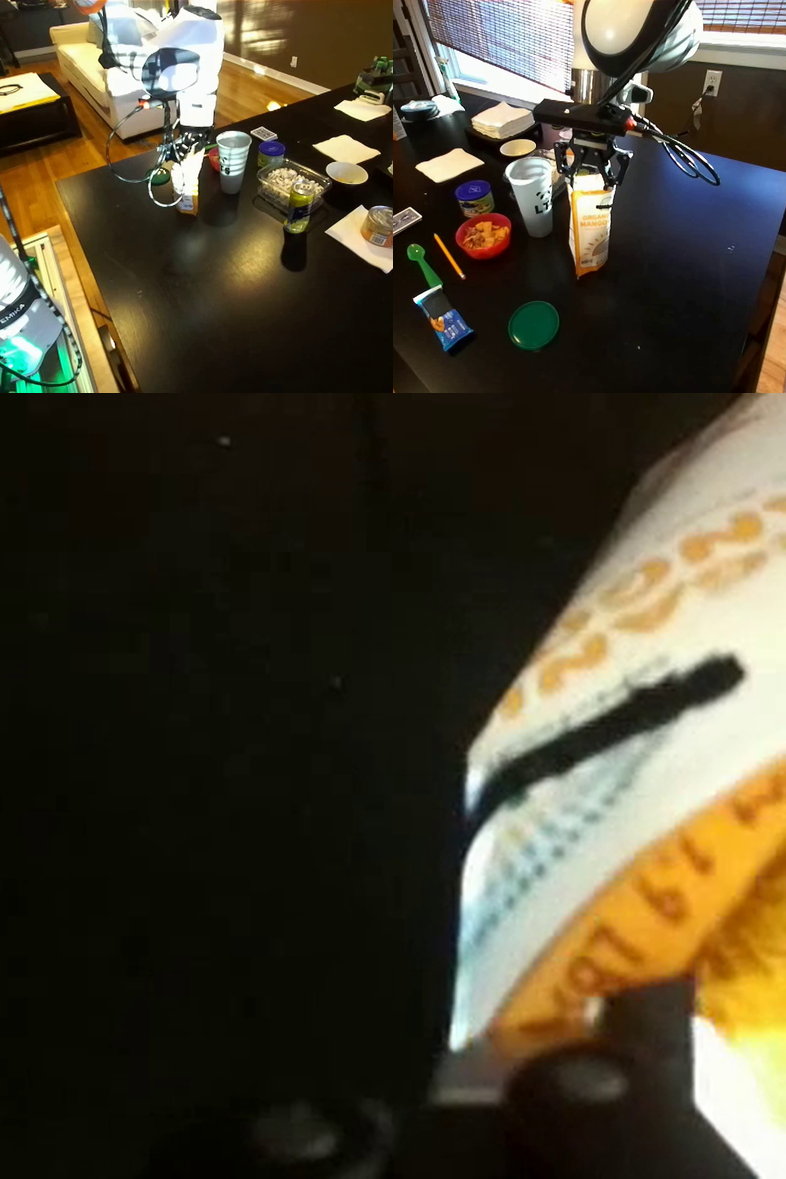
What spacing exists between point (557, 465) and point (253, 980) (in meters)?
0.102

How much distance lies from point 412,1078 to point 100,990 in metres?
0.055

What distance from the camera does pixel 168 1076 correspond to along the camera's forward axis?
33.1cm

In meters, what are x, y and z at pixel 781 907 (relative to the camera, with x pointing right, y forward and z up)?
(0.036, 0.169, -0.011)

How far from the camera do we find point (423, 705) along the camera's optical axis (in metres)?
0.315

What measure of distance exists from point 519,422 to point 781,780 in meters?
0.165

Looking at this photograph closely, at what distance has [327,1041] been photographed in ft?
1.074

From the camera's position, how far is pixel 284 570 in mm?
313

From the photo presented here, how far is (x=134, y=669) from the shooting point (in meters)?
0.318

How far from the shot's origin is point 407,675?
31.4 centimetres

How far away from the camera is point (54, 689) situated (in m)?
0.320

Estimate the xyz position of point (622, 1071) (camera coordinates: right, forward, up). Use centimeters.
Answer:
(1.6, 12.4, -1.9)

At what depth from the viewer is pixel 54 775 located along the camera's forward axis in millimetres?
323

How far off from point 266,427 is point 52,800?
0.238ft

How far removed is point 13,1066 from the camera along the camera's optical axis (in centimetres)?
33.3

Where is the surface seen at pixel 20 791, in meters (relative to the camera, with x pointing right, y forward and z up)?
(-0.061, 0.324, -0.001)

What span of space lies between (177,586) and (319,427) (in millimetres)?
35
